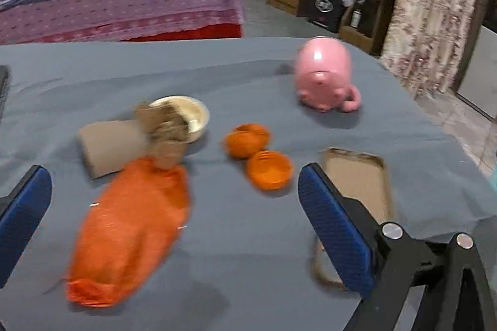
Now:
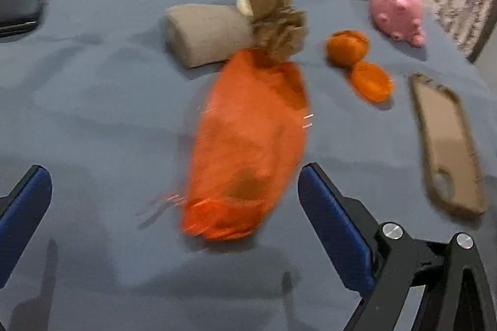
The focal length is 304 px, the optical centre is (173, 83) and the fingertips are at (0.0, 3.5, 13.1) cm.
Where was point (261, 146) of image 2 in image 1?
[123, 244]
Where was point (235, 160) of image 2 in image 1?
[102, 254]
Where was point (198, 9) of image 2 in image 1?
[101, 127]
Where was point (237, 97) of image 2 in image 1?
[116, 204]
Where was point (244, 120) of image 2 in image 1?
[116, 224]
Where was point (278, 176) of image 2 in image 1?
[142, 265]
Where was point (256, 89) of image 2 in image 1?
[138, 195]
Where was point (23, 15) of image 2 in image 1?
out of view
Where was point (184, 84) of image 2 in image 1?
[90, 191]
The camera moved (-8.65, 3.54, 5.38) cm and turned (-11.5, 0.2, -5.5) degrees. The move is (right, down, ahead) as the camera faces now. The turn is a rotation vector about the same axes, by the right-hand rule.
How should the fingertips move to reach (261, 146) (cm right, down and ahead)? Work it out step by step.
In image 1: (123, 244)
Lens distortion: too large to triangulate
Depth ≈ 14.4 cm
Right of the camera ≈ 4.4 cm
Down from the camera ≈ 3.1 cm
From the fingertips = (right, down, depth) − fingertips = (4.4, 3.1, 14.4) − (0.0, 3.5, 13.1) = (4.4, -0.4, 1.3) cm
Is that point where the fingertips would close? maybe
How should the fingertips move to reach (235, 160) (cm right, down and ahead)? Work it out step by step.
In image 1: (102, 254)
Lens distortion: too large to triangulate
Depth ≈ 13.9 cm
Right of the camera ≈ 3.0 cm
Down from the camera ≈ 3.7 cm
From the fingertips = (right, down, depth) − fingertips = (3.0, 3.7, 13.9) − (0.0, 3.5, 13.1) = (3.0, 0.2, 0.8) cm
Is that point where the fingertips would close? maybe
